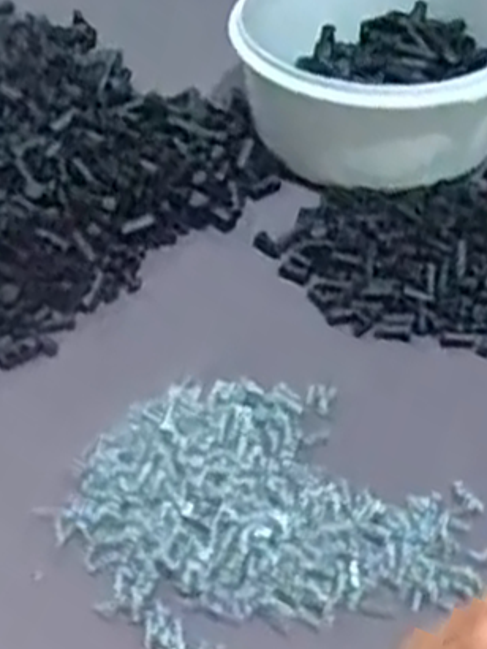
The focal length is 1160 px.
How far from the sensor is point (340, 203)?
2.028ft

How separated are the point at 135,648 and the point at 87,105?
30.6 cm

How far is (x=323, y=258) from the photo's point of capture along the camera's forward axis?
1.932ft

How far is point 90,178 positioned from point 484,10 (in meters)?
0.252

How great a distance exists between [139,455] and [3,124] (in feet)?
0.783

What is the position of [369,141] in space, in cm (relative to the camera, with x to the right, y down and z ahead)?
(6.8, -9.9, 61.9)

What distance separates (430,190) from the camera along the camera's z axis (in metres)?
0.625

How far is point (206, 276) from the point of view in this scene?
1.945 ft

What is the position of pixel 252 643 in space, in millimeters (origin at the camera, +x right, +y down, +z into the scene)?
(4, 117, 441)

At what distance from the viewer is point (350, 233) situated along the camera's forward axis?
596mm

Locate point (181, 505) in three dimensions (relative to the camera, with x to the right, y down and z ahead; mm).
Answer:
(-24, 72, 478)

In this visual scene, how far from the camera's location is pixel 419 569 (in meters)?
0.458

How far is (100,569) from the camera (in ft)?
1.526

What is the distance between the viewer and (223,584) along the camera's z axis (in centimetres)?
45.5

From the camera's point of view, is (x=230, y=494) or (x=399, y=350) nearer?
(x=230, y=494)

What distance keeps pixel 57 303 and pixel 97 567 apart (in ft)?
0.499

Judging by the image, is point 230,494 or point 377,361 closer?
point 230,494

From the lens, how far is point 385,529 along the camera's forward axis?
1.538 ft

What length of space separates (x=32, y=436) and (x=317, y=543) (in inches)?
5.65

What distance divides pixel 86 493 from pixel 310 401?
10.6 cm
